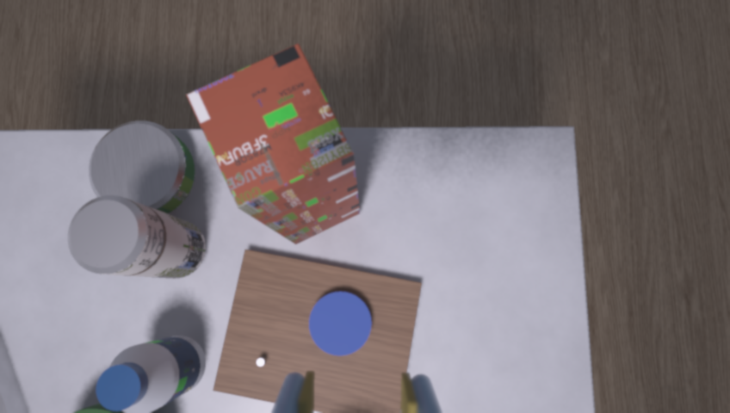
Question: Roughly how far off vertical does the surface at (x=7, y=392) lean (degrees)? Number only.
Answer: 0

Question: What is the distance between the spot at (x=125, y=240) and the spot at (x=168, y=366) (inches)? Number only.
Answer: 4

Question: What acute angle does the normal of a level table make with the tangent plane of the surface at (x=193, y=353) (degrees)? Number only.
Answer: 0

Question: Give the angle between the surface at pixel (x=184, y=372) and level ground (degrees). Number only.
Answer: 90

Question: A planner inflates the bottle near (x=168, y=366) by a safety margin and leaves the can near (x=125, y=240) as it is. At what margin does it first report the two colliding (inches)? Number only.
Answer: 2

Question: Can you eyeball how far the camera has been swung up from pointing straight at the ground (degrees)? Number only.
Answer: 9

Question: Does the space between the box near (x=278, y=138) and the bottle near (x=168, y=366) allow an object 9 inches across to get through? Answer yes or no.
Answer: no

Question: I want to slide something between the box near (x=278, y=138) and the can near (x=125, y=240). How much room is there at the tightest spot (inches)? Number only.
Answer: 3

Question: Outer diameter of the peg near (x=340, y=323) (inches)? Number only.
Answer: 2

